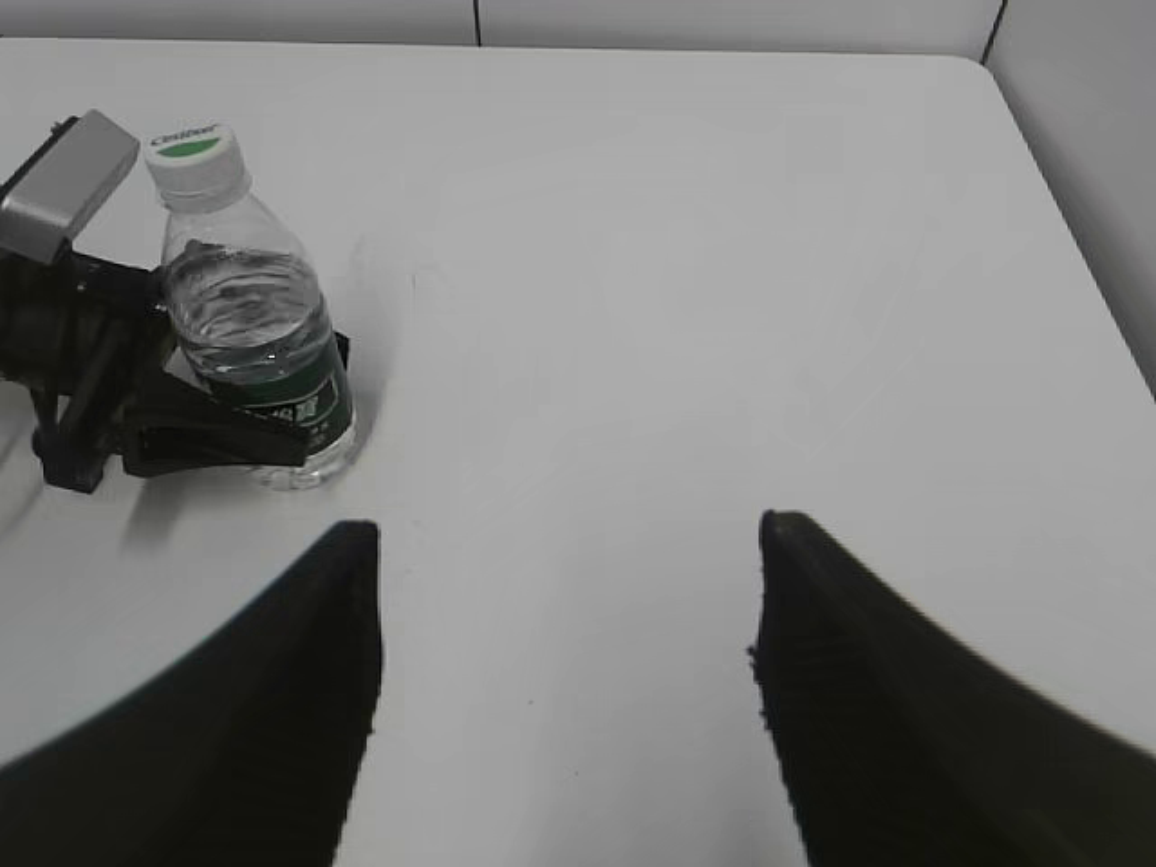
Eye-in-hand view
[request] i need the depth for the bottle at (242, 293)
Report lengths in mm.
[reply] 335 millimetres
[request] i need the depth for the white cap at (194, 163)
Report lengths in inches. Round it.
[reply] 12 inches
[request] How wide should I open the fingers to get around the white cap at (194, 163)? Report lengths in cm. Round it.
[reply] 3 centimetres
